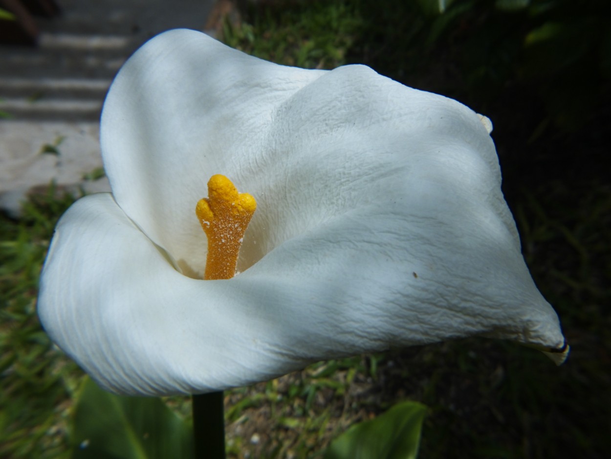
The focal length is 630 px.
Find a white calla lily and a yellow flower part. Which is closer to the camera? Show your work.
White calla lily: at (310, 239), depth ≈ 16.5 cm
Yellow flower part: at (224, 225), depth ≈ 19.9 cm
Comparison: 16.5 < 19.9
Closer: white calla lily
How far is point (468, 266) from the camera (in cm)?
14.3
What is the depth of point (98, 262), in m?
0.164
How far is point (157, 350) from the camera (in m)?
0.146
